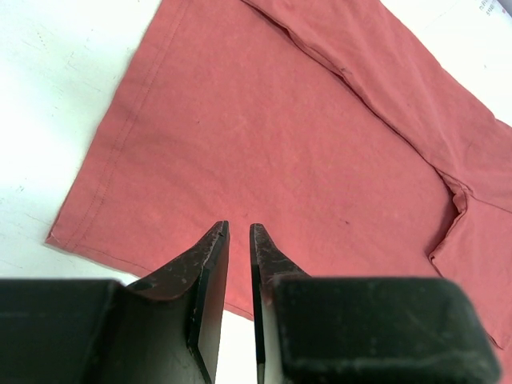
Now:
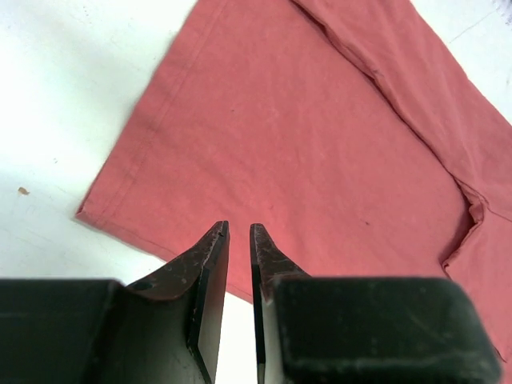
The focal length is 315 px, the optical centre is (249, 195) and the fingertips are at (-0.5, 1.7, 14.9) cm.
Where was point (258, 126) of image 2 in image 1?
[226, 134]
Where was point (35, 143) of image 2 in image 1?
out of view
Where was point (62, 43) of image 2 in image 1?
[18, 71]
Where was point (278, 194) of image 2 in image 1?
[251, 201]
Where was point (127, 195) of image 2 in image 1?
[96, 216]
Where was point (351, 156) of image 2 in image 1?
[325, 156]
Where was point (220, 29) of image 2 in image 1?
[179, 41]
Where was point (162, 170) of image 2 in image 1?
[130, 189]
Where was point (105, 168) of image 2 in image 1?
[72, 191]
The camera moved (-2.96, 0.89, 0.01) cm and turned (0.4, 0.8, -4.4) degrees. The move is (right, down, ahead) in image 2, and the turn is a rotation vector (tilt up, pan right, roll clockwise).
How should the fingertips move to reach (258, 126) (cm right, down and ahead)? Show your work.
In image 1: (226, 134)
Lens distortion: small
Corrected for the turn = (226, 134) rotated by (-0.4, -0.8, 4.4) degrees = (226, 134)
Shift in x = 226 − 258 = -32 px
Pixels from centre = 226 − 249 = -23 px
Depth = (focal length × move right − pixels from centre × move ahead) / shift = (315 × (-2.96) − (-23) × 0.01) / (-32) = (-932.4 − (-0.23)) / (-32) = -932.17 / (-32) = 29.1 cm
Right of the camera = (x − centre x) × depth / focal length = (258 − 249) × 29.1 / 315 = 0.8 cm
Down from the camera = (y − centre y) × depth / focal length = (126 − 195) × 29.1 / 315 = -6.4 cm
From the fingertips = (right, down, depth) − fingertips = (0.8, -6.4, 29.1) − (-0.5, 1.7, 14.9) = (1.3, -8.1, 14.2) cm
Is that point where the fingertips would close? no
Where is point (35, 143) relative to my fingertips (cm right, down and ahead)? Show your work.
In image 1: out of view, so can't triangulate
Depth by eye ≈ 22.2 cm
Right of the camera ≈ -15.3 cm
Down from the camera ≈ -3.7 cm
From the fingertips = (right, down, depth) − fingertips = (-15.3, -3.7, 22.2) − (-0.5, 1.7, 14.9) = (-14.8, -5.4, 7.3) cm
Is that point where the fingertips would close? no
